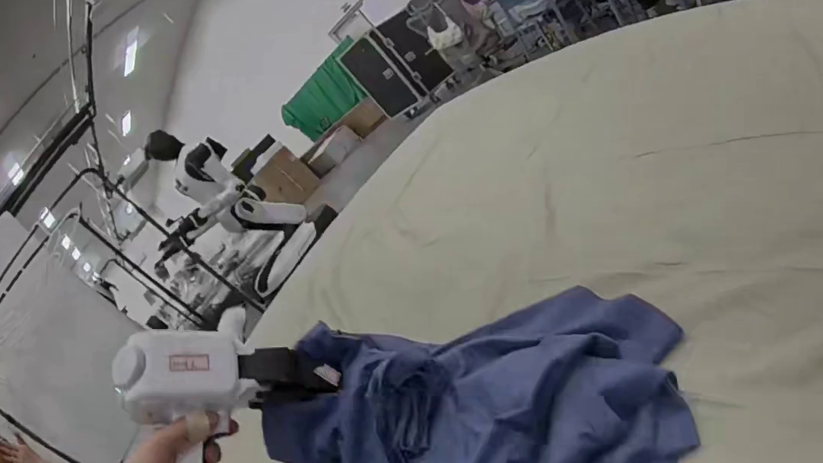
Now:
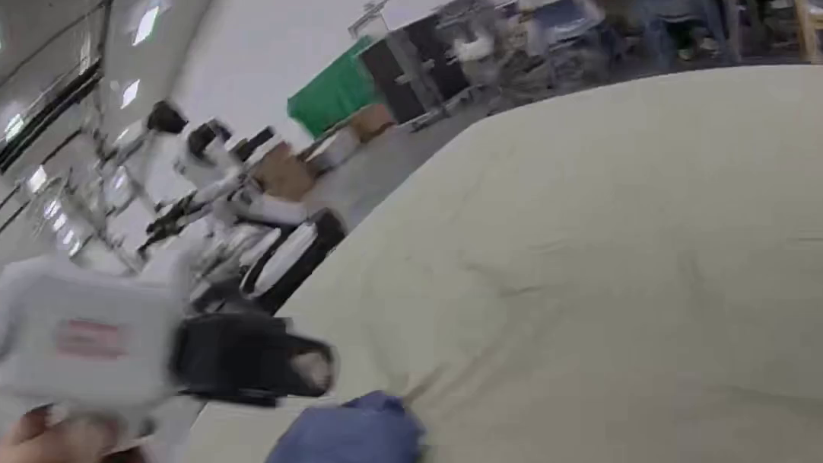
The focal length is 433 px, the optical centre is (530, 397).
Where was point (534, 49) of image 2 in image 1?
[505, 29]
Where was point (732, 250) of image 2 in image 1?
[581, 178]
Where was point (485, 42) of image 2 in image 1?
[456, 28]
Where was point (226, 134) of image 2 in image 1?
[221, 150]
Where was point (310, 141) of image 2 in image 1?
[310, 143]
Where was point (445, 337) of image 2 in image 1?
[378, 290]
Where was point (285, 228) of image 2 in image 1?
[289, 228]
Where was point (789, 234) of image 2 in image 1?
[631, 155]
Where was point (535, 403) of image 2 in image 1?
[422, 321]
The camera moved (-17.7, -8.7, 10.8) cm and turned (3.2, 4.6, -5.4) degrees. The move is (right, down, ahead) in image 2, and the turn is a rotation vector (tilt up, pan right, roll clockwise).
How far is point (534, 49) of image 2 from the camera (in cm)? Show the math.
Same point in image 1: (505, 29)
Lens distortion: too large to triangulate
Depth ≈ 310.5 cm
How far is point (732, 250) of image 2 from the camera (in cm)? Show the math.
Same point in image 1: (581, 178)
Lens distortion: too large to triangulate
Depth ≈ 43.6 cm
